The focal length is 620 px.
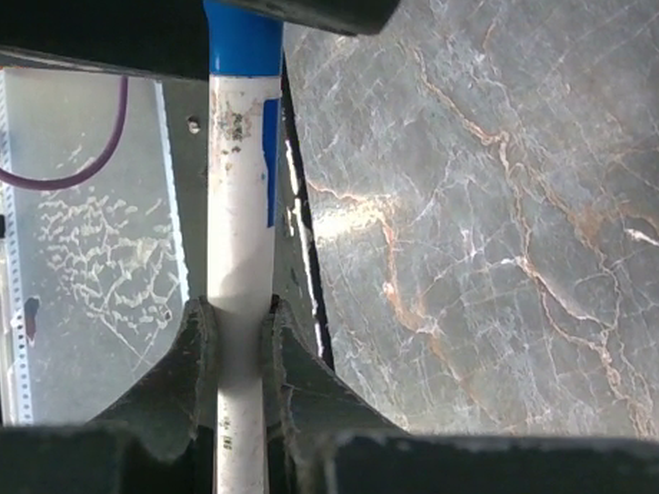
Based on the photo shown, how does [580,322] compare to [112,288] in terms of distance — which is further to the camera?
[112,288]

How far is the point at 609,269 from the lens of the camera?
0.725 feet

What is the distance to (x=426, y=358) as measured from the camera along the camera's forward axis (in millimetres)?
275

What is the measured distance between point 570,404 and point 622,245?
2.32 inches

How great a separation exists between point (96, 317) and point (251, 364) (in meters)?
0.449

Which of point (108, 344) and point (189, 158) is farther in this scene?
point (108, 344)

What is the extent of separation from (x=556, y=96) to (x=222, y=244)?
0.154 m

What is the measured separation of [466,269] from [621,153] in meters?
0.072

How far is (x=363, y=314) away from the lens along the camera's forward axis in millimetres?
300

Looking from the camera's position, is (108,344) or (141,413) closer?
(141,413)

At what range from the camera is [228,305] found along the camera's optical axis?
0.133m

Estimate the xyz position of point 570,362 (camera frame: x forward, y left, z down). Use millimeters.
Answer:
(231, -84, 41)

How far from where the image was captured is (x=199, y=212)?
39.1 centimetres

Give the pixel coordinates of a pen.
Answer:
[242,212]

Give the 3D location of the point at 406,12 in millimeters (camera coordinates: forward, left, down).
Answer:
(278, -33, -104)

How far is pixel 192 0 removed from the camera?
14.3 centimetres

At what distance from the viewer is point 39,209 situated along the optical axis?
0.602m

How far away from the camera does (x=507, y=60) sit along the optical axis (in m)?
0.245
